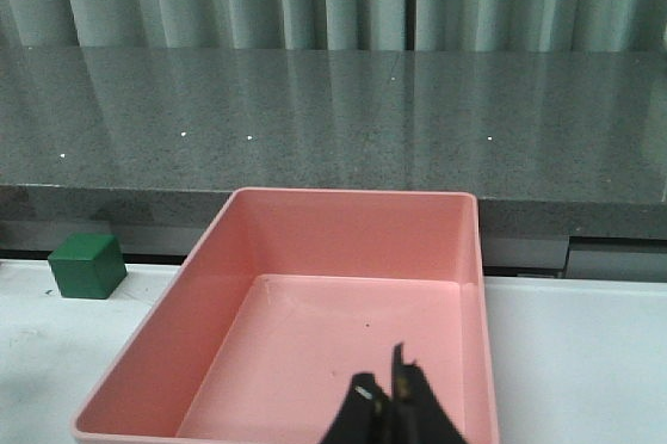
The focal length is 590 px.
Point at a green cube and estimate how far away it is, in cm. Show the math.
Pixel: (88, 265)
Edges: (87, 234), (87, 297)
Size in pixels = 297 − 234 = 63 px
Physical size ≈ 6.6 cm
Depth = focal length × physical size ÷ size in pixels = 590 × 6.6 ÷ 63 = 61.8 cm
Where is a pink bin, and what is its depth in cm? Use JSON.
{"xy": [295, 295], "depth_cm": 59.8}
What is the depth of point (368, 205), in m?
0.57
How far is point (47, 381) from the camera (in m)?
0.51
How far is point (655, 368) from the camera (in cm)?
50.6
